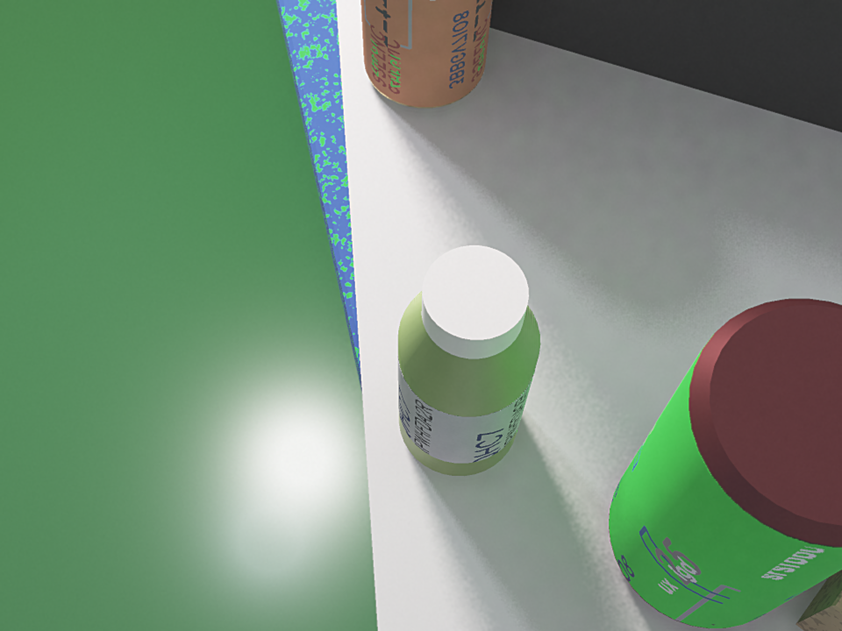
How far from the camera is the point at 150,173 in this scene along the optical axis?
54.86 inches

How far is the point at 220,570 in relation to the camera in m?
1.161

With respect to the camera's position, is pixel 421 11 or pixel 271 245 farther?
pixel 271 245

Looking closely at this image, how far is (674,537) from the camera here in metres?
0.294

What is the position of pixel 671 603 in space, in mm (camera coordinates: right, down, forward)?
(81, 93, 334)

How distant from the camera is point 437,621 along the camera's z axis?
350 millimetres

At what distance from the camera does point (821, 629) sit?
13.36 inches

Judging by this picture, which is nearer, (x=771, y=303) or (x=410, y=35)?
(x=771, y=303)

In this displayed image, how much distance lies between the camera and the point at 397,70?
0.422 metres

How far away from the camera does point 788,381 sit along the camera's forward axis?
0.849 feet

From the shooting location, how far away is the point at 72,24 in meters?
1.505

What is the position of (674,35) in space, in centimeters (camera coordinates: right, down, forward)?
(10.5, -11.6, 43.0)

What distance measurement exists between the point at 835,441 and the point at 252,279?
1122 mm

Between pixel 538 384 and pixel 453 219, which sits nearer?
pixel 538 384

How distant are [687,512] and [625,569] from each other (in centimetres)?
7.8

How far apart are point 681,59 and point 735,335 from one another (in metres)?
0.212

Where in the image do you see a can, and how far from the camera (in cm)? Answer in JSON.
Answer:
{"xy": [740, 472], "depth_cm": 24.8}
